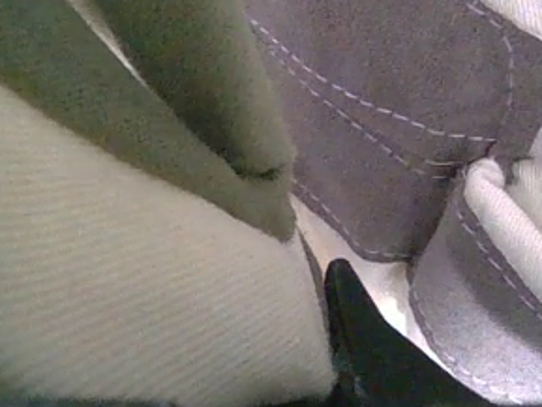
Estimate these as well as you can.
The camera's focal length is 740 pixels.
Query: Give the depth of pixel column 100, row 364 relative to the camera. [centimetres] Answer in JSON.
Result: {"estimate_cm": 6.3}
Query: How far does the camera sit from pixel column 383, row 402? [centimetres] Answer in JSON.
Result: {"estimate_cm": 7.8}
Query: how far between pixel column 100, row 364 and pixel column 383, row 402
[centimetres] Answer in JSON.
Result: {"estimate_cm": 3.1}
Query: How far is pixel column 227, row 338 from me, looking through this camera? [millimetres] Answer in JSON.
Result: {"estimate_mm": 73}
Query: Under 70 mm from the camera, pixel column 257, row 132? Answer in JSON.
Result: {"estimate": false}
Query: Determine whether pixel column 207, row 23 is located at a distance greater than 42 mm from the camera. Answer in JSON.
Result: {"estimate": true}
